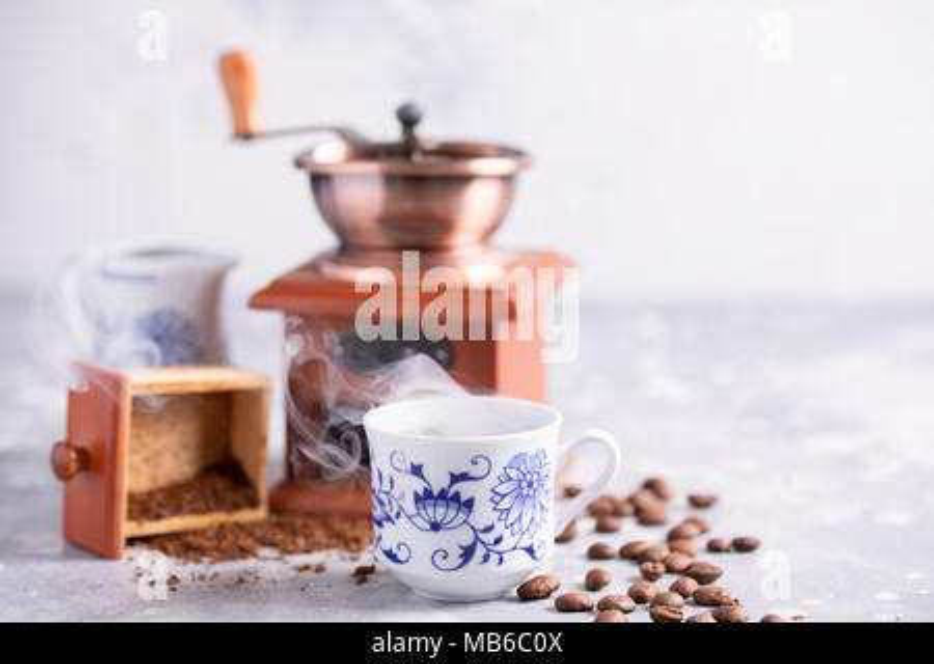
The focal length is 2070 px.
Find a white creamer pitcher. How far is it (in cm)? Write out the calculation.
Location: (148, 306)
Edge pixels: (65, 303), (218, 308)
Apparent size = √((218 − 65)² + (308 − 303)²) = 153 px
Actual size ≈ 6.6 cm
Distance from the camera = focal length × actual size ÷ apparent size = 2070 × 6.6 ÷ 153 = 89.3 cm
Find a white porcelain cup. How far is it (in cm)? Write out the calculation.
Location: (472, 490)
Edge pixels: (374, 523), (615, 440)
Apparent size = √((615 − 374)² + (523 − 440)²) = 255 px
Actual size ≈ 9.0 cm
Distance from the camera = focal length × actual size ÷ apparent size = 2070 × 9.0 ÷ 255 = 73.1 cm
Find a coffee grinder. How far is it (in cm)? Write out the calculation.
Location: (374, 256)
Edge pixels: (358, 513), (416, 111)
Apparent size = √((416 − 358)² + (513 − 111)²) = 406 px
Actual size ≈ 16.8 cm
Distance from the camera = focal length × actual size ÷ apparent size = 2070 × 16.8 ÷ 406 = 85.7 cm
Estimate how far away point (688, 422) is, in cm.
100.8
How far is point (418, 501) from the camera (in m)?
0.73
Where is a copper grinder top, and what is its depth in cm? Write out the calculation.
Location: (411, 189)
Edge pixels: (312, 187), (513, 191)
Apparent size = √((513 − 312)² + (191 − 187)²) = 201 px
Actual size ≈ 8.4 cm
Distance from the camera = focal length × actual size ÷ apparent size = 2070 × 8.4 ÷ 201 = 86.5 cm
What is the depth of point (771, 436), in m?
0.98
